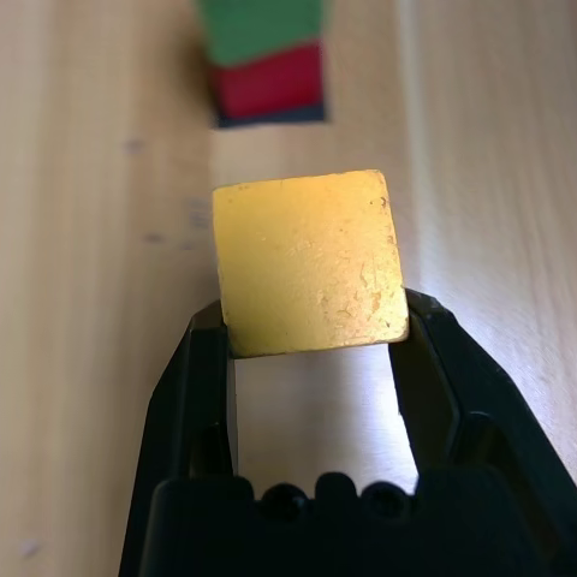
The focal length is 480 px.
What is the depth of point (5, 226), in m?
0.21
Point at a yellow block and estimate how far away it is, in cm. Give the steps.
Location: (309, 267)
Opposite edges: (219, 273), (397, 254)
Apparent span = √((397 - 219)² + (273 - 254)²) = 179 px
Real span ≈ 4.1 cm
Depth = focal length · real span / apparent span = 480 · 4.1 / 179 = 11.0 cm
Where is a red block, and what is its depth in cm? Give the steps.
Location: (279, 83)
Opposite edges: (217, 97), (322, 71)
Apparent span = √((322 - 217)² + (97 - 71)²) = 108 px
Real span ≈ 4.3 cm
Depth = focal length · real span / apparent span = 480 · 4.3 / 108 = 19.1 cm
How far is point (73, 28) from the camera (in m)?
0.22
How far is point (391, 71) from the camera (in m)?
0.20
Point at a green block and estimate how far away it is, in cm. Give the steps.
Location: (248, 30)
Opposite edges: (207, 33), (320, 33)
Apparent span = 320 - 207 = 113 px
Real span ≈ 3.9 cm
Depth = focal length · real span / apparent span = 480 · 3.9 / 113 = 16.6 cm
